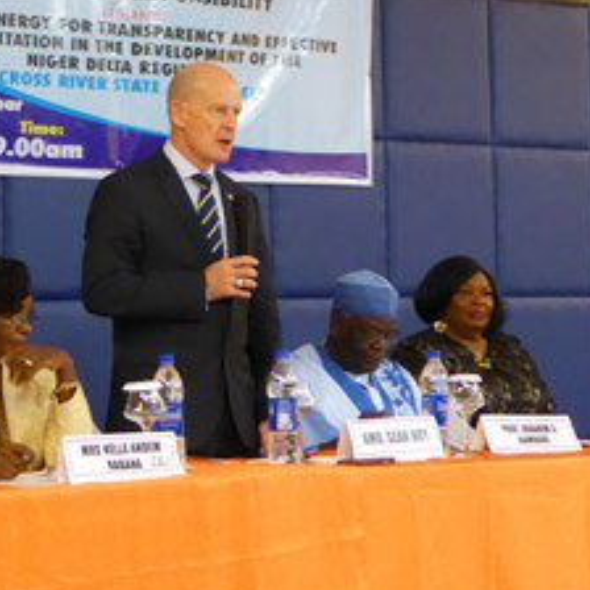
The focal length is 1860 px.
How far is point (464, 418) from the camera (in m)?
3.666
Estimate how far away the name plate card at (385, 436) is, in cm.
299.0
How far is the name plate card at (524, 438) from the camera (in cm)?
322.9
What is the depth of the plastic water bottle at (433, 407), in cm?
341.2
